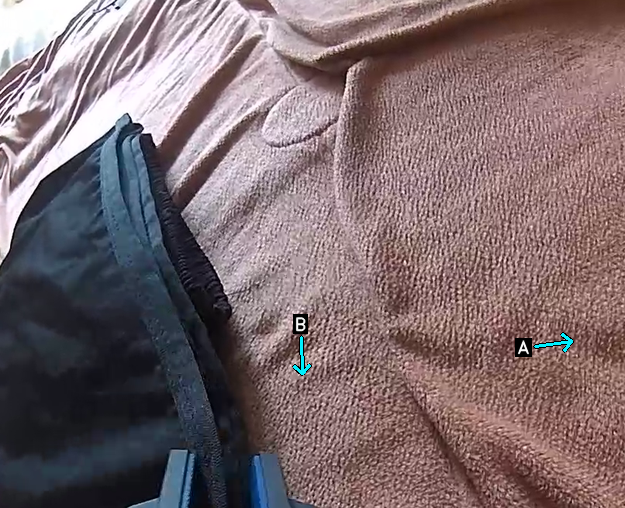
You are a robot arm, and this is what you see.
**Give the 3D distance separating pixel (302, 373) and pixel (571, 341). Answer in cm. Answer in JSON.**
{"value_cm": 9.5}

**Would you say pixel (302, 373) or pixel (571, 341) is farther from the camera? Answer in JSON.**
{"value": "pixel (302, 373)"}

